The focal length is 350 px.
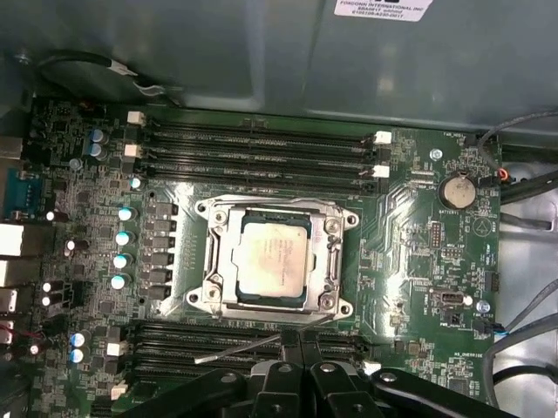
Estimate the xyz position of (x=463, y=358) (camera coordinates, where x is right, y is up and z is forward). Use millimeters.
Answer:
(117, -91, 215)

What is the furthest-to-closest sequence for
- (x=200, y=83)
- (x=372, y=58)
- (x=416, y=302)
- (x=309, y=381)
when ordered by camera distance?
(x=416, y=302), (x=200, y=83), (x=372, y=58), (x=309, y=381)

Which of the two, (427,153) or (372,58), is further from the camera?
(427,153)

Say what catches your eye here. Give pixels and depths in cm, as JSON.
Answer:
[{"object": "thin metal locking lever", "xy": [236, 349], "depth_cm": 20.9}, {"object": "cpu cover", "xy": [277, 210], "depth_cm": 21.2}]

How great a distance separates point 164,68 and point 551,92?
19.2 centimetres

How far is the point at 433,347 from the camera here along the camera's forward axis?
21.5 centimetres

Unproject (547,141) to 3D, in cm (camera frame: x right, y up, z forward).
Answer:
(18.0, 4.8, 22.7)

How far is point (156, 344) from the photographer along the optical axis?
20.8 centimetres

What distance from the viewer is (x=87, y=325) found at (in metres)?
0.211

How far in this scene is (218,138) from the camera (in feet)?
0.716

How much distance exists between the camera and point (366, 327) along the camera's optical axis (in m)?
0.215

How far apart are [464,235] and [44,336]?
0.258 metres

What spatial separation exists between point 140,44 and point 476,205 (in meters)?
0.213

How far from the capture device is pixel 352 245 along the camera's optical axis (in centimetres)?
21.7

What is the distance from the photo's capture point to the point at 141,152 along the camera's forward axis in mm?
204

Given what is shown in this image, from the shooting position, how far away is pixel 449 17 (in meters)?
0.117

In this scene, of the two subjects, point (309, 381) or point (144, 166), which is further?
point (144, 166)

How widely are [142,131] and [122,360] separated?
0.135 metres
